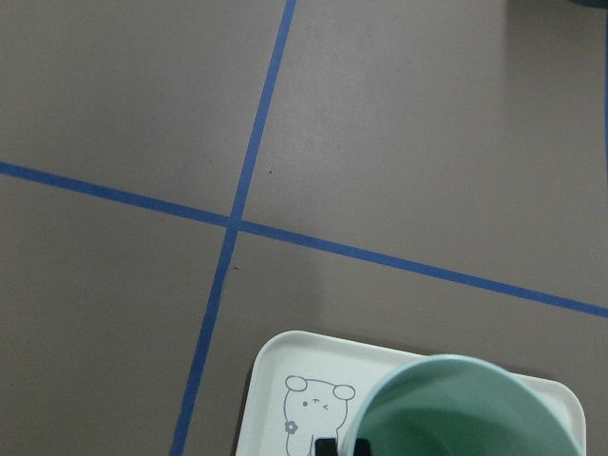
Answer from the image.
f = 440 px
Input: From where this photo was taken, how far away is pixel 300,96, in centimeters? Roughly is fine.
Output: 44
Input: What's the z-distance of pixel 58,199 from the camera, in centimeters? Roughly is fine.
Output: 36
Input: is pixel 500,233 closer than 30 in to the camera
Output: Yep.
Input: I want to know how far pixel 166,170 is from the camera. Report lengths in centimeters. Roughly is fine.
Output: 39
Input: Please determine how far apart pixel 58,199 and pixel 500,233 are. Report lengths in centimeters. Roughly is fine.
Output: 41
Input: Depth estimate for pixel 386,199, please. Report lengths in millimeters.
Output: 429
